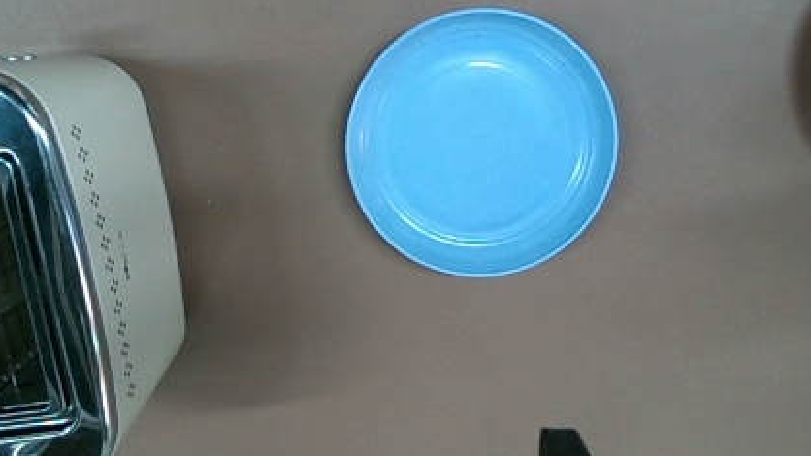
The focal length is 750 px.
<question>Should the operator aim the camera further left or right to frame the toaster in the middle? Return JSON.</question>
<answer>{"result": "left"}</answer>
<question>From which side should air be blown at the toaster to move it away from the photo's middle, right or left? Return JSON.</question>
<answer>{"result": "right"}</answer>
